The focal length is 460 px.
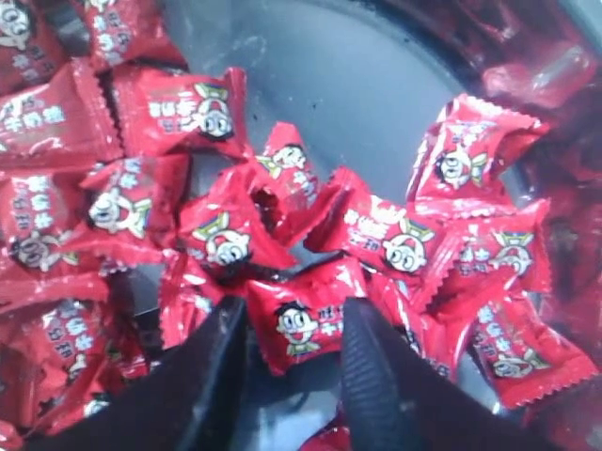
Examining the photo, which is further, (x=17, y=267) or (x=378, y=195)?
(x=378, y=195)

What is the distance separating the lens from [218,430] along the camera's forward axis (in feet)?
0.263

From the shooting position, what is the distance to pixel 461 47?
0.484 feet

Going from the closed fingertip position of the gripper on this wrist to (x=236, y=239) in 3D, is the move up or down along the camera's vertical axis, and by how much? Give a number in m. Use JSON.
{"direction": "up", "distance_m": 0.023}

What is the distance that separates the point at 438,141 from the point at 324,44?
0.047 meters

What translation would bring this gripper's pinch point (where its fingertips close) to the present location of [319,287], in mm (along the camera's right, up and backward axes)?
(6, 9, -8)

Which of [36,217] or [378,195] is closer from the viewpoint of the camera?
[36,217]

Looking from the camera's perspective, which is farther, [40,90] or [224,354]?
[40,90]

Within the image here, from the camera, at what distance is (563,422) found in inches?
5.19

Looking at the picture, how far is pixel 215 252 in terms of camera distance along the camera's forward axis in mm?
122

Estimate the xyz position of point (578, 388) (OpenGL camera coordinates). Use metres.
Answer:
(0.079, -0.052, -0.132)

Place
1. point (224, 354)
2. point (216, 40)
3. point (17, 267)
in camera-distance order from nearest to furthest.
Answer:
point (224, 354), point (17, 267), point (216, 40)

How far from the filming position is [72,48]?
12.9 cm

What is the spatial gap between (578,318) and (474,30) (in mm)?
91

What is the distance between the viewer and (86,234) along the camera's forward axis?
12.5 cm

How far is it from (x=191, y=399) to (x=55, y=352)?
0.072m

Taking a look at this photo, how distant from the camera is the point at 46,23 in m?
0.126

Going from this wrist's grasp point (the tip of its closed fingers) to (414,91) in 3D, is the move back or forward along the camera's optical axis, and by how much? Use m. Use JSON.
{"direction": "forward", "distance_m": 0.029}

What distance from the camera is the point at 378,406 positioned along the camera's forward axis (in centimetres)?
8.0

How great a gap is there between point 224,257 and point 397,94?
76 mm

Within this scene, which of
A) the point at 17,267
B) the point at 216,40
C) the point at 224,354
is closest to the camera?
the point at 224,354

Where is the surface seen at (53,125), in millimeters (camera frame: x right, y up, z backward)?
(-66, 21, -125)

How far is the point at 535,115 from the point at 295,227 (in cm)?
8.1

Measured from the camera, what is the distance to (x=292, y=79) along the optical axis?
0.146m

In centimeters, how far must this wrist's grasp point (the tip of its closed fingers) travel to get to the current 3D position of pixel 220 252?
2.8

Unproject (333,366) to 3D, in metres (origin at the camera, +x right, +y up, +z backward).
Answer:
(0.010, -0.050, -0.143)

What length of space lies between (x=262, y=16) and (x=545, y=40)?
82 millimetres
